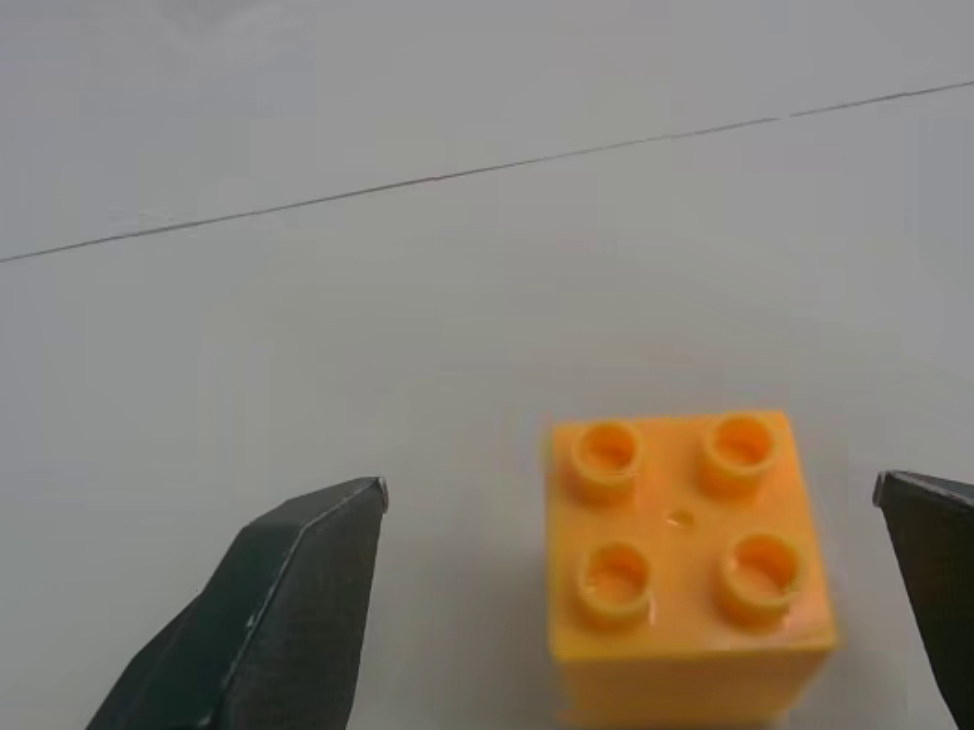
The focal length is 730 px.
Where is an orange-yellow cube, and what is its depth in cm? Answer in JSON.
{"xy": [684, 568], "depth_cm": 8.4}
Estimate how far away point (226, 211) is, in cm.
17.6
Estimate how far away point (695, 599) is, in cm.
8.2
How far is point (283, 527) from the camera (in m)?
0.07
